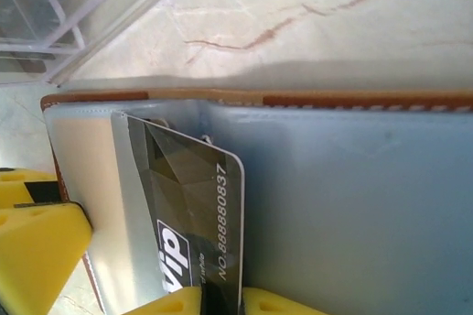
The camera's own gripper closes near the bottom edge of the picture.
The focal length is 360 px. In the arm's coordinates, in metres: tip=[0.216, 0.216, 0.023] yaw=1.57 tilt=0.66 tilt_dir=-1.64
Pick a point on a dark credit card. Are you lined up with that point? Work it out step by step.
Dark credit card: pixel (193, 180)
Spot straight below the gripper: (221, 306)
Gap right in the image ≈ -0.006 m
Gap up in the image ≈ 0.035 m
Image right, in the arm's axes = (cos(yaw), sin(yaw)) = (cos(1.57), sin(1.57)) = (0.001, 1.000)
Image up, in the arm's axes = (-sin(yaw), cos(yaw)) = (-1.000, 0.001)
Move = gap right × image right + gap up × image up = -0.006 × (0.001, 1.000) + 0.035 × (-1.000, 0.001) = (-0.035, -0.006) m
Target = tip + move = (0.216, 0.216) + (-0.035, -0.006) = (0.181, 0.210) m
Length of the move = √((-0.035)² + (-0.006)²) = 0.036 m
Lined up (within 0.02 m)? 0.036 ≥ 0.02, so no
